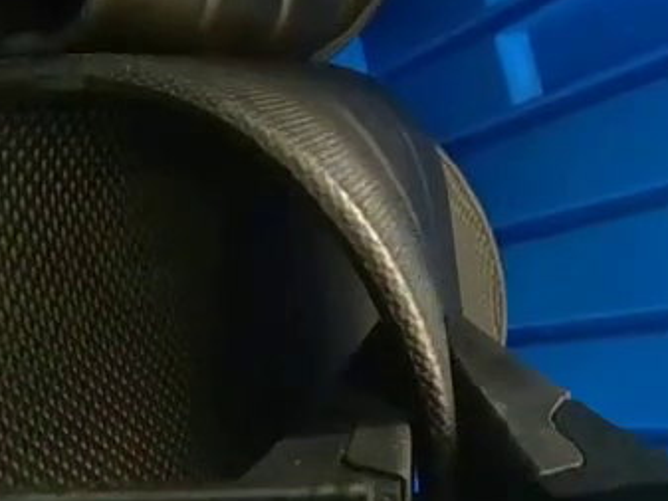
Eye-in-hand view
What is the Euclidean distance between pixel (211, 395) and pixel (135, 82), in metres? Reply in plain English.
The distance of pixel (211, 395) from pixel (135, 82) is about 0.074 metres.

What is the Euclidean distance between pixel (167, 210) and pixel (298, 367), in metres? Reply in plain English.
The distance of pixel (167, 210) from pixel (298, 367) is about 0.043 metres.

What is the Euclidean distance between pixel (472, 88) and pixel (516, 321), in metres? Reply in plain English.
The distance of pixel (472, 88) from pixel (516, 321) is about 0.075 metres.

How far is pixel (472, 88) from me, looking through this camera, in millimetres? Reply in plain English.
The depth of pixel (472, 88) is 200 millimetres.

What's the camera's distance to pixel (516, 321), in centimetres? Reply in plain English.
Looking through the camera, pixel (516, 321) is about 20.1 centimetres away.

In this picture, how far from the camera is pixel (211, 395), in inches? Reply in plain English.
In this image, the depth of pixel (211, 395) is roughly 5.5 inches.

